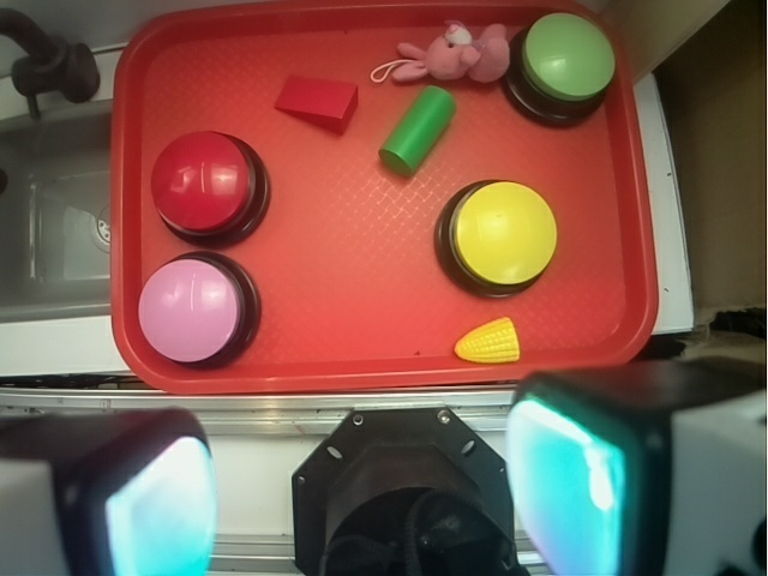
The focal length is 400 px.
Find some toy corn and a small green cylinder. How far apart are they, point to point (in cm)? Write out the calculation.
Toy corn: pixel (491, 343), depth ~ 28.7 cm
Small green cylinder: pixel (417, 129), depth ~ 28.2 cm
Difference in the image plane ~ 16.4 cm
Depth difference = 28.7 - 28.2 = 0.5 cm
Distance = sqrt(difference in the image plane**2 + depth difference**2) = sqrt(16.4**2 + 0.5**2) = 16.4 cm
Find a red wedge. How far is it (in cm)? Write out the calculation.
Location: (318, 100)
Edge pixels: (308, 122), (325, 79)
Size in the image = sqrt((325 - 308)**2 + (122 - 79)**2) = 46 px
Real size ~ 3.5 cm
Depth = focal length * real size / size in the image = 400 * 3.5 / 46 = 30.4 cm
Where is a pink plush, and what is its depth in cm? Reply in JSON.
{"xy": [451, 55], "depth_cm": 28.4}
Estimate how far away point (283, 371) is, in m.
0.293
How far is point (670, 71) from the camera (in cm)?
31.3
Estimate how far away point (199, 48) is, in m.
0.315
